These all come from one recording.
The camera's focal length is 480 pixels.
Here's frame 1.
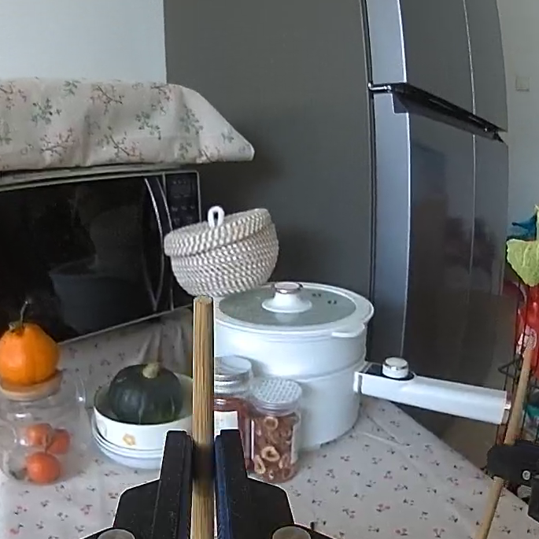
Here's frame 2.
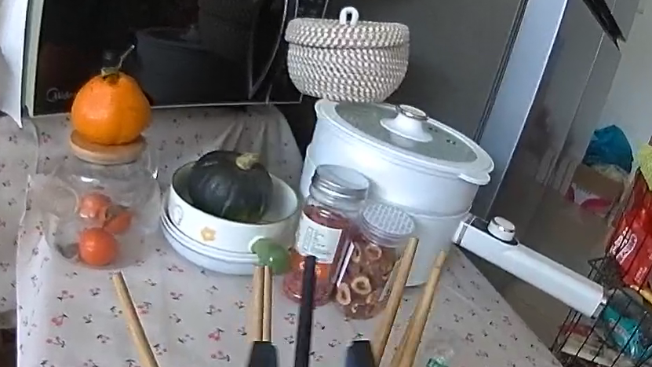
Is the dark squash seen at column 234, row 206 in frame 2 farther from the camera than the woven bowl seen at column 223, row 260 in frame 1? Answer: No
